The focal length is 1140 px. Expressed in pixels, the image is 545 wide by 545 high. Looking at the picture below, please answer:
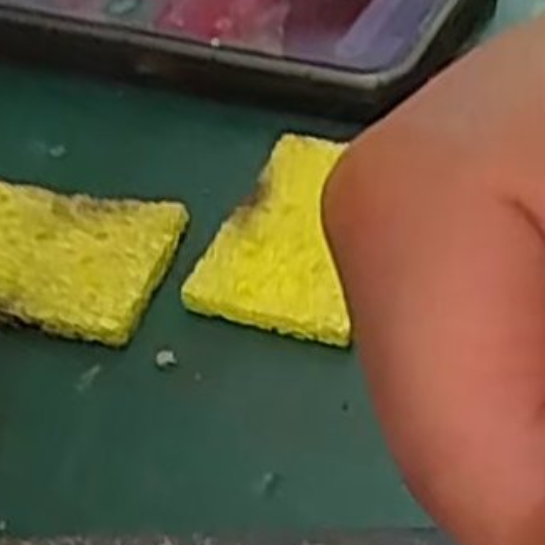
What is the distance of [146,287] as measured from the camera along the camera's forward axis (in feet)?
0.82

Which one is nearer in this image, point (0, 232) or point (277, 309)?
point (277, 309)

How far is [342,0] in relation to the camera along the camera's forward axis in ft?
1.01

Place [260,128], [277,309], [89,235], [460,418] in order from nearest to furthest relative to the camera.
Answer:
[460,418] < [277,309] < [89,235] < [260,128]

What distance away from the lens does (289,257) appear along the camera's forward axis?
9.63 inches

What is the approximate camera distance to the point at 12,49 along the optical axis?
322 mm

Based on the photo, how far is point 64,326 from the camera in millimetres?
244

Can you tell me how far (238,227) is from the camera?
254 millimetres

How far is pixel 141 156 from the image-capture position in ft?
0.96

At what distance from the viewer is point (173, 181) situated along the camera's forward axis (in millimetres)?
286

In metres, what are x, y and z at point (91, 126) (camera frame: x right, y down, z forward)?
(-0.047, -0.037, 0.301)

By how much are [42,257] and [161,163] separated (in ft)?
0.15

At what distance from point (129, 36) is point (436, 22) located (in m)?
0.08

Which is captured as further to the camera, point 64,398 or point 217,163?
point 217,163

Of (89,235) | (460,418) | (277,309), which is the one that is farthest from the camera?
(89,235)

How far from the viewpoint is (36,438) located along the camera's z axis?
22.9 cm

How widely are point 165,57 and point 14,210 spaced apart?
0.06 meters

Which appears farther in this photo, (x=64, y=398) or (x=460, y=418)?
(x=64, y=398)

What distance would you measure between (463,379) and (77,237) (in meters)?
0.18

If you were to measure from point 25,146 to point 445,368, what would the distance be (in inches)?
8.99

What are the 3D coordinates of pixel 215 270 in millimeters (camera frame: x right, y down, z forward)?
(-12, 0, 245)

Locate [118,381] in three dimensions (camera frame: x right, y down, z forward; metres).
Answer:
(-0.032, 0.023, 0.236)
